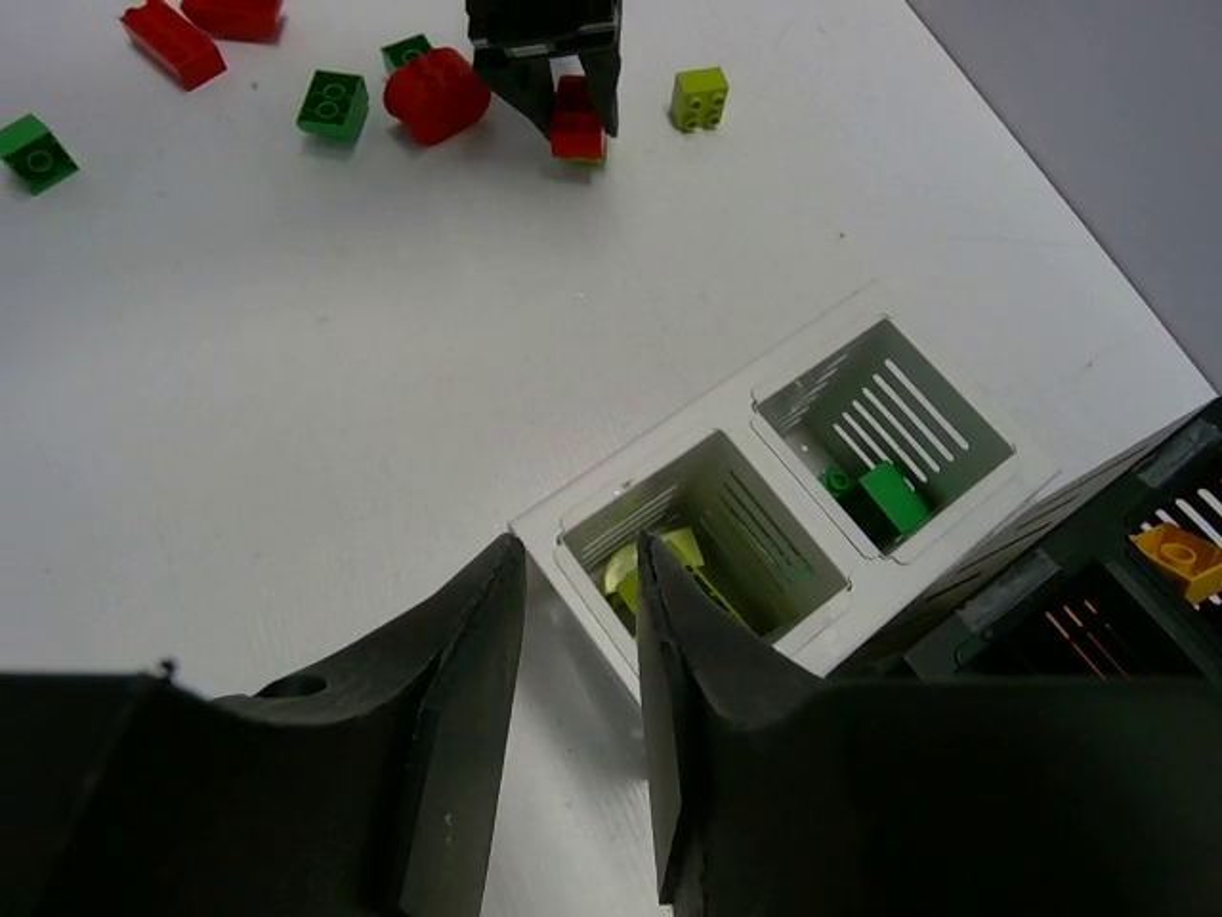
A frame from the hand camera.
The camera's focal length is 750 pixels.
Q1. To end up at the small green brick seen at (x=337, y=100), should the small green lego seen at (x=697, y=104) be nudged left or right?
A1. left

Q2. Is the small green lego seen at (x=697, y=104) less wide than 19 millimetres?
A2. No.

Q3. Does the small green brick seen at (x=337, y=100) measure less than 100 millimetres in width?
A3. Yes.

